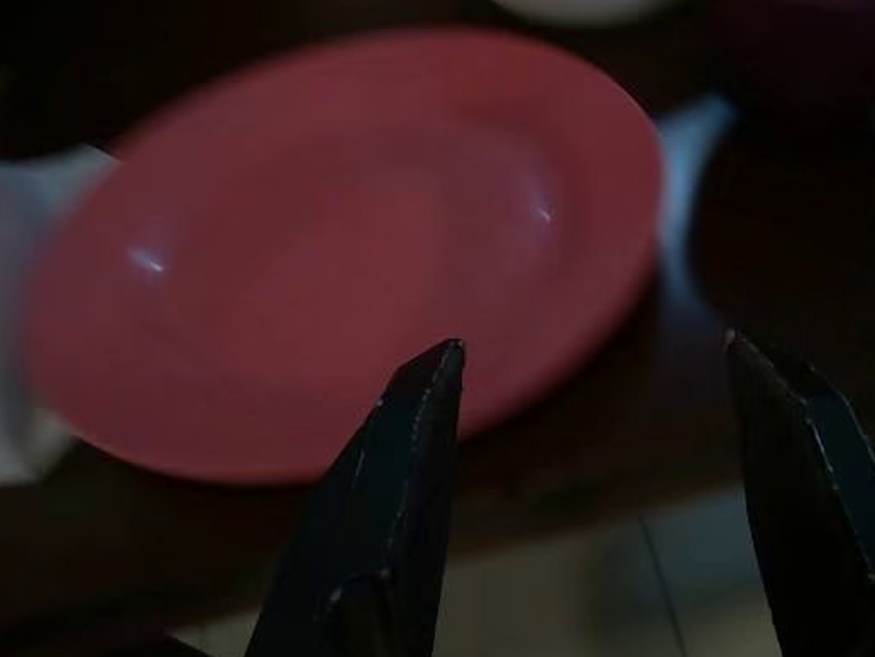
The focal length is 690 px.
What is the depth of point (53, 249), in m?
0.23
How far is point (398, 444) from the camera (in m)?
0.08
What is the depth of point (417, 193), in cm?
25.8
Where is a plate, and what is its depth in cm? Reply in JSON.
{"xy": [354, 204], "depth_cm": 25.8}
